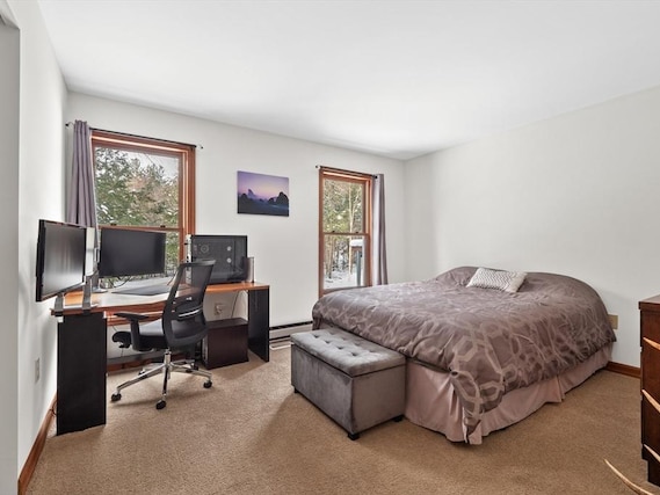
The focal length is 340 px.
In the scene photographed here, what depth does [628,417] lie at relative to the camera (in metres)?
2.32

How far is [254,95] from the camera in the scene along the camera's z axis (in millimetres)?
3122

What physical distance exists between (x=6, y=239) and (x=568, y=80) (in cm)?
400

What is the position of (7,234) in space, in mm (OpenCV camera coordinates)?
(-1515, -59, 1551)

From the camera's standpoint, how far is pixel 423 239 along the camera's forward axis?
5078mm

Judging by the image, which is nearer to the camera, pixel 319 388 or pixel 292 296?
pixel 319 388

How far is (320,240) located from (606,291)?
10.2ft

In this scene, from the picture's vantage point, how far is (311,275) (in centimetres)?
446

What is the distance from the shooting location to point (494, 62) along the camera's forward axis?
2566mm

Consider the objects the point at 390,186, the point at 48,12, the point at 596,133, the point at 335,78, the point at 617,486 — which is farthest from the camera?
the point at 390,186

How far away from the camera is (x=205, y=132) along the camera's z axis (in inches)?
144

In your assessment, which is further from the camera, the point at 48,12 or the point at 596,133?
the point at 596,133

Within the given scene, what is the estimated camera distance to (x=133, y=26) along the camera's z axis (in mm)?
2171

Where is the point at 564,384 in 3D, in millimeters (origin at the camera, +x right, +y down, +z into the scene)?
(1835, 1074, 2661)

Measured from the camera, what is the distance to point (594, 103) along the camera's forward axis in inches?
131

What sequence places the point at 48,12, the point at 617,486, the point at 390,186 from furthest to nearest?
the point at 390,186 → the point at 48,12 → the point at 617,486

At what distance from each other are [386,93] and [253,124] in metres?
1.58

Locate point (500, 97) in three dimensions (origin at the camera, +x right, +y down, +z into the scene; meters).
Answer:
(1.60, -1.40, 3.18)

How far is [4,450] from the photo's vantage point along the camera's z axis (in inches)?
59.7

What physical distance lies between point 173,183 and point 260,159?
1.03 m

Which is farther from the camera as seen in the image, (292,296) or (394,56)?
(292,296)

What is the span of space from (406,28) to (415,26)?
2.3 inches

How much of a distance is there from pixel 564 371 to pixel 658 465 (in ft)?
2.86
